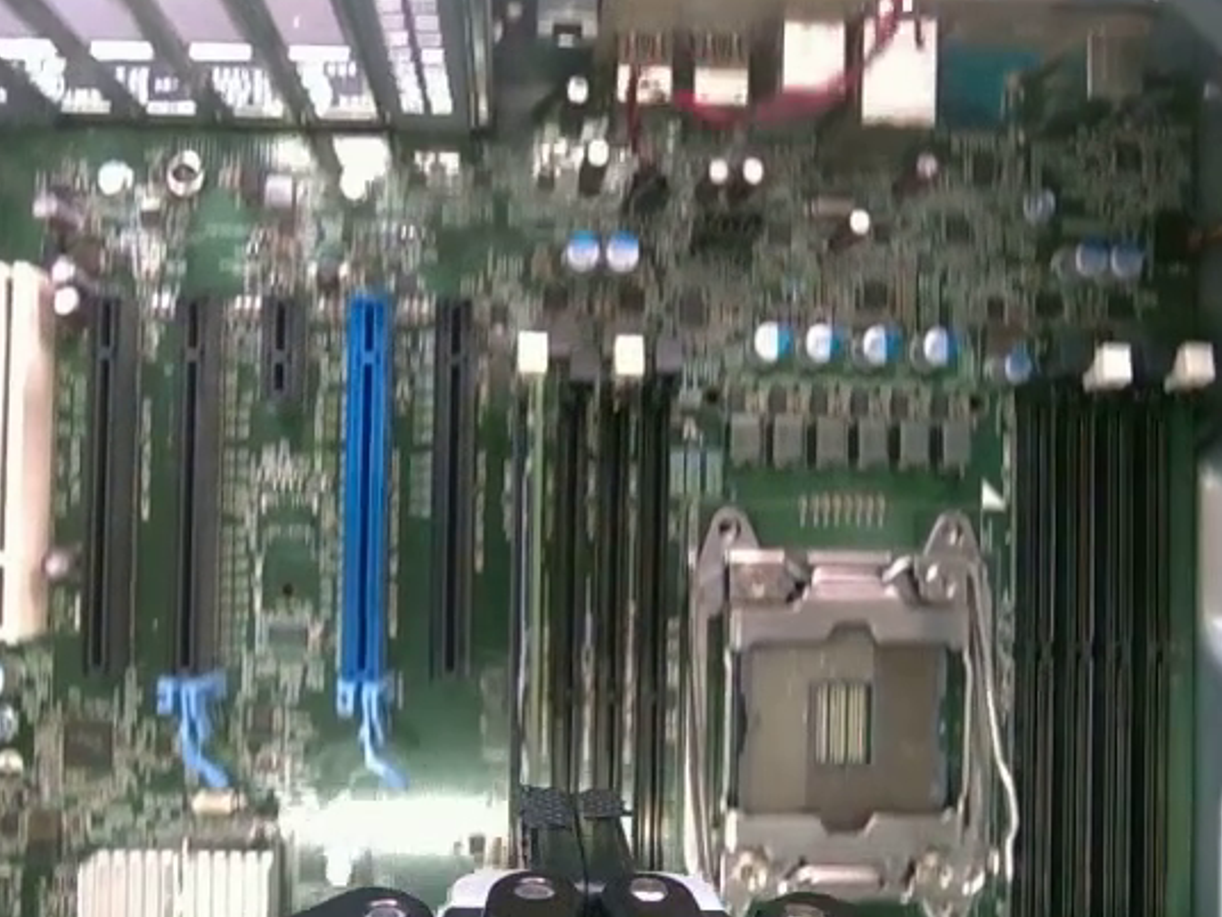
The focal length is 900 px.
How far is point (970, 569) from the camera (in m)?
0.219
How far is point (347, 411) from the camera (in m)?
0.213
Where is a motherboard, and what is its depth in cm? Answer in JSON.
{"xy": [279, 544], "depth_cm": 21.7}
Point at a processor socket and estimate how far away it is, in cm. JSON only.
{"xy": [840, 726], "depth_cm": 21.7}
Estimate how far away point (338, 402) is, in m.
0.218
